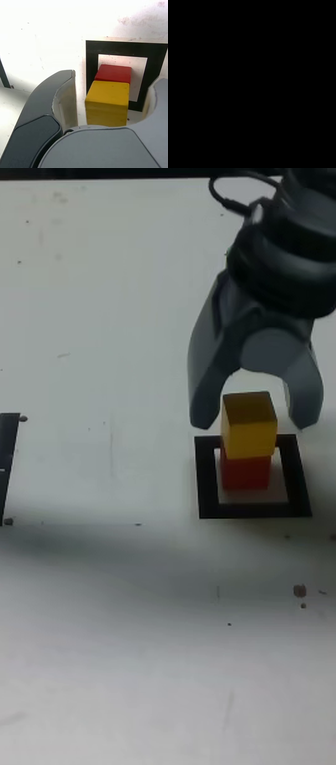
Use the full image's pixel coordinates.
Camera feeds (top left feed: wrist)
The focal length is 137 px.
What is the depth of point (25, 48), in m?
0.226
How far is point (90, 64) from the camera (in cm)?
20.0
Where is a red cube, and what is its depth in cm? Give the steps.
Pixel: (113, 73)
Edge pixels: (97, 72), (130, 75)
Size in pixels = √((130 − 97)² + (75 − 72)²) = 33 px
Actual size ≈ 4.0 cm
Distance from the camera = focal length × actual size ÷ size in pixels = 137 × 4.0 ÷ 33 = 16.6 cm
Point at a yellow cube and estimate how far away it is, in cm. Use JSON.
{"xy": [107, 101], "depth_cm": 12.7}
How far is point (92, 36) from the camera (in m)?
0.178
